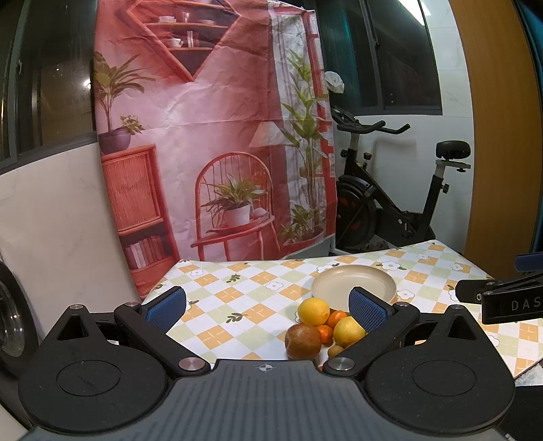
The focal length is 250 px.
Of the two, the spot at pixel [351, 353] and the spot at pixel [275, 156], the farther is the spot at pixel [275, 156].
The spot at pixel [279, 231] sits 1.34 m from the camera.
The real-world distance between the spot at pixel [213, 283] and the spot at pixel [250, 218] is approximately 0.58 m.
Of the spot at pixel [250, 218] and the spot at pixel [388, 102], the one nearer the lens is the spot at pixel [250, 218].
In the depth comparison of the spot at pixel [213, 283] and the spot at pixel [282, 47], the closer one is the spot at pixel [213, 283].
